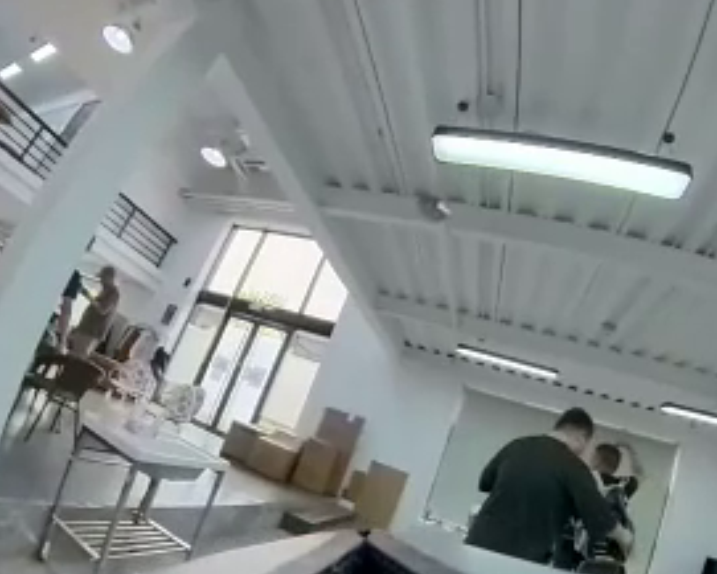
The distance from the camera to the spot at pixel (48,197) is 129.1 centimeters.
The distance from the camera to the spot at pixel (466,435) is 496.7 centimeters.
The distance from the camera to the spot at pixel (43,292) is 125.4 centimeters.
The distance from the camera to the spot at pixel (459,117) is 205.4 centimeters.
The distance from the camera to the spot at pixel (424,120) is 214.0 centimeters.
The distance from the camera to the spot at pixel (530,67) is 163.2 centimeters.
